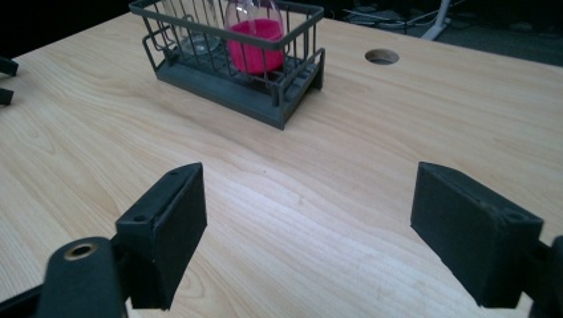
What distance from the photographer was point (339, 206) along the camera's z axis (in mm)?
258

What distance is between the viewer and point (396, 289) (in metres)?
0.207

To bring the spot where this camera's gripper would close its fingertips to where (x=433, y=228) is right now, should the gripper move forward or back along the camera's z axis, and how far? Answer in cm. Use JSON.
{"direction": "back", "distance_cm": 2.6}

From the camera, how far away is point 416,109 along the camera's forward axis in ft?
1.124

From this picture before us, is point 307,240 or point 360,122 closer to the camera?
point 307,240

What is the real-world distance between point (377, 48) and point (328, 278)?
0.373 meters

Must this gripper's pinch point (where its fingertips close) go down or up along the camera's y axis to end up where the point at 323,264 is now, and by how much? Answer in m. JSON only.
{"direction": "down", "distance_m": 0.075}

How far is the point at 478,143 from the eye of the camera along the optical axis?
0.977 feet

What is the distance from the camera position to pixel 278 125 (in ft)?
1.085

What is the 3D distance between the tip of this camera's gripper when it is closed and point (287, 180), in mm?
170

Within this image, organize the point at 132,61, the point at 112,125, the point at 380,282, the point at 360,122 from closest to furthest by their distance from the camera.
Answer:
the point at 380,282 < the point at 360,122 < the point at 112,125 < the point at 132,61

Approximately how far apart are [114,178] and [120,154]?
3.6cm

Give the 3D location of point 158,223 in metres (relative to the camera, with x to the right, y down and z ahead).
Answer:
(-0.028, 0.015, 0.065)

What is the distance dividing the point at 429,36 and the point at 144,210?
200.6cm

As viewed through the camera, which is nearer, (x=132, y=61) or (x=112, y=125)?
(x=112, y=125)

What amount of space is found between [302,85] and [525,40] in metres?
1.993

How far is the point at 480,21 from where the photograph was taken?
1.833 m

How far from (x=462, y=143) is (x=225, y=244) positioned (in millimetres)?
259

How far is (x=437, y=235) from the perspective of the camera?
0.085 metres

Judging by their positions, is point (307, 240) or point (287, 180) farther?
point (287, 180)

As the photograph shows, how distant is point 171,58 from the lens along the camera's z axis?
413 millimetres

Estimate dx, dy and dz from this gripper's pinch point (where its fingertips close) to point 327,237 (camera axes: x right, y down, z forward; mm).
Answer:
(29, 59, 125)

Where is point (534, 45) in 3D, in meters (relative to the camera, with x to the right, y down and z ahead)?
(1.408, -0.630, 1.595)

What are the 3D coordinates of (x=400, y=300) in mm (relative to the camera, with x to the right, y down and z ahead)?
(84, 100, 202)

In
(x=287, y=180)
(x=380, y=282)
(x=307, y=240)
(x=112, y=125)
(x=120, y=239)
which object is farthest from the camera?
(x=112, y=125)

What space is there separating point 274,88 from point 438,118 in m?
0.191

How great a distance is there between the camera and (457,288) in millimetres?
204
